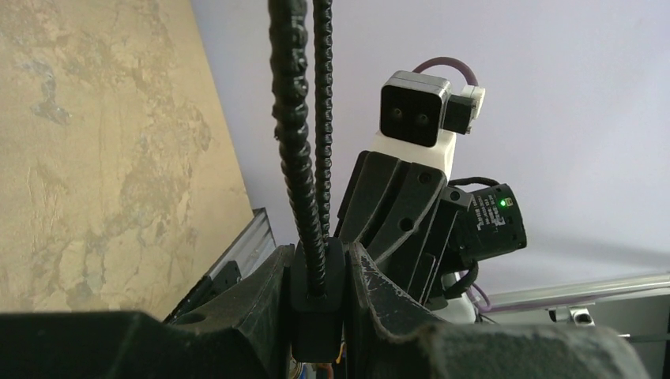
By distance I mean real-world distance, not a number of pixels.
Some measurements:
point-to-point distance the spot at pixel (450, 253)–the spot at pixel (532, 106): 470 millimetres
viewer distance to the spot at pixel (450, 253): 287 millimetres
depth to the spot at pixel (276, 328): 94 millimetres
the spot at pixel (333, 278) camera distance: 112 millimetres
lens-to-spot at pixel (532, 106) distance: 619 millimetres
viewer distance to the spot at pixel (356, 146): 680 millimetres
